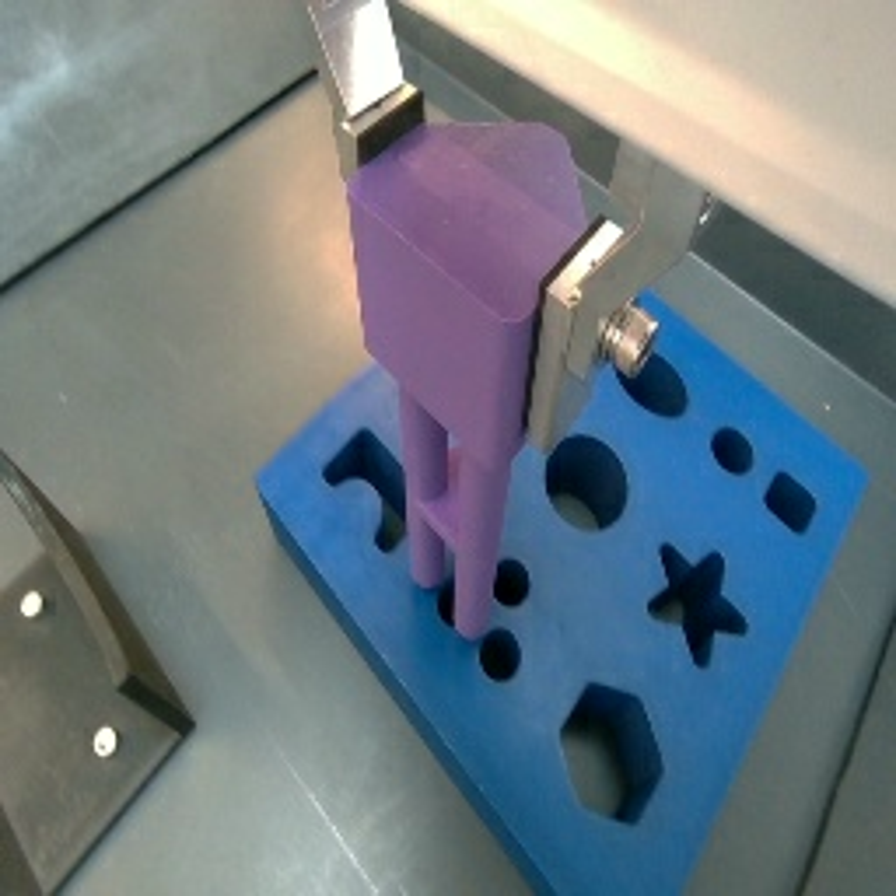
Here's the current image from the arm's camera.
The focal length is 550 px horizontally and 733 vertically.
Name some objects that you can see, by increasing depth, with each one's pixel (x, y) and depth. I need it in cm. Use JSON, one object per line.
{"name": "blue shape sorting board", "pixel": [659, 575], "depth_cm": 26.4}
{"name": "black metal bracket", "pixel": [89, 712], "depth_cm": 27.8}

